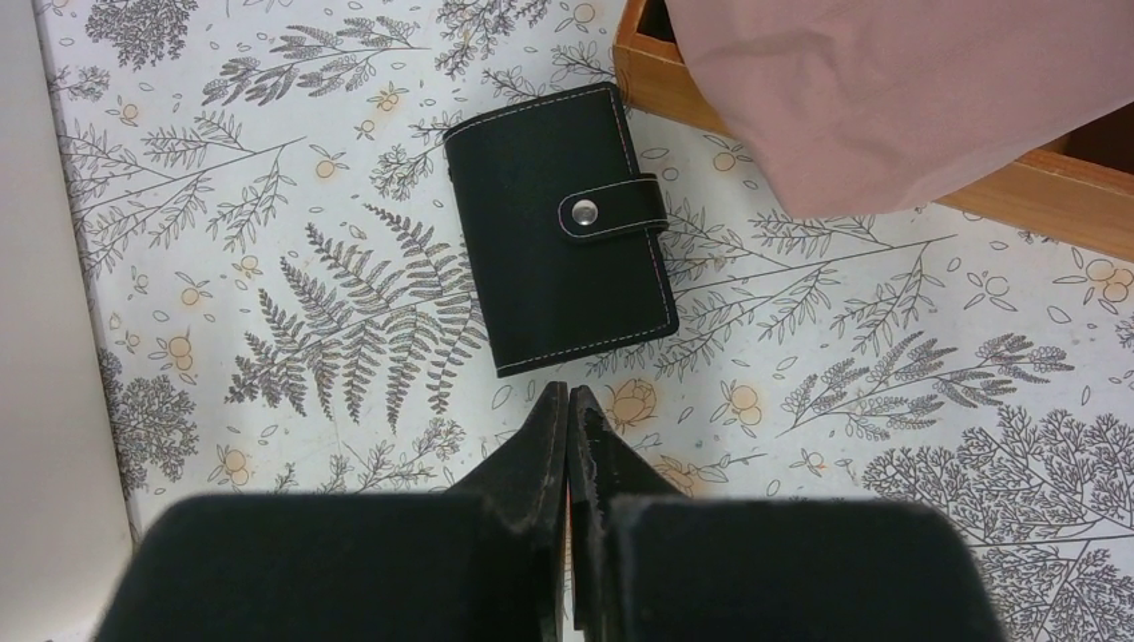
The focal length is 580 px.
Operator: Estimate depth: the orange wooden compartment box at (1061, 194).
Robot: Approximately 18.6 centimeters
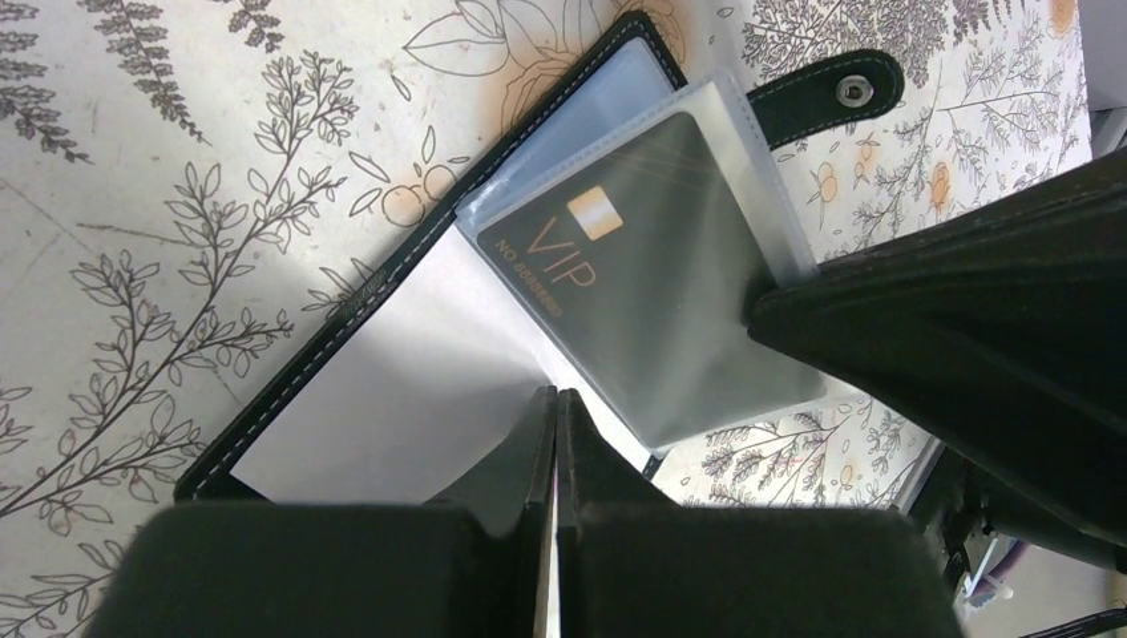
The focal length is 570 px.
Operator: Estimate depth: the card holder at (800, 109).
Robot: Approximately 14.8 centimeters
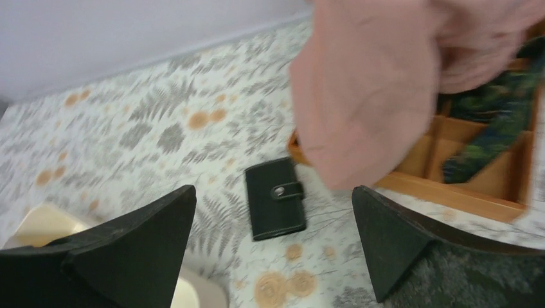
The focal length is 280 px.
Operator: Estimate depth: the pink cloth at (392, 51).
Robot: Approximately 21.7 centimeters
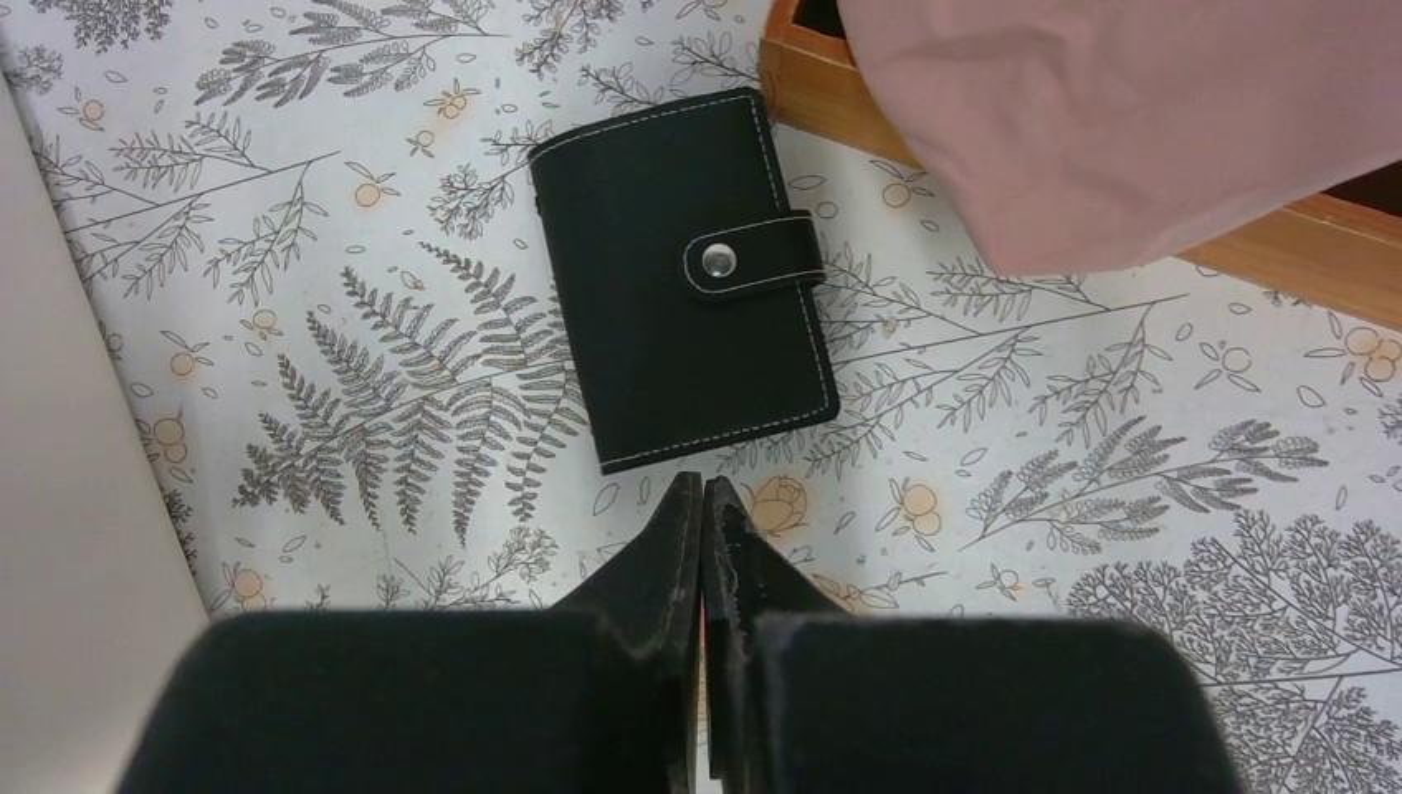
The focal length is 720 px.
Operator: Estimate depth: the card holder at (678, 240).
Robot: Approximately 21.3 centimeters
